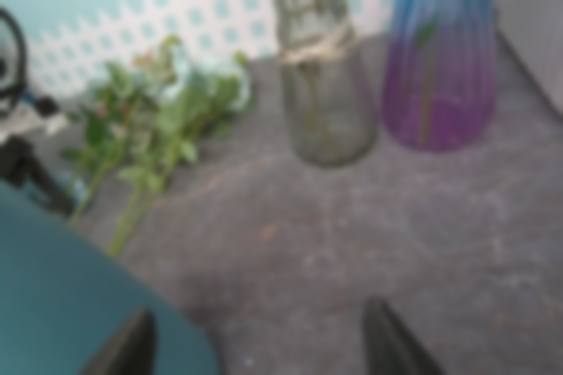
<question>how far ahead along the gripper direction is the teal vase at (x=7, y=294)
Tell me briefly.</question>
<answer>20 mm in the pointing direction.</answer>
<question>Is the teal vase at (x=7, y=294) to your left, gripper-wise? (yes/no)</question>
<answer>Yes.</answer>
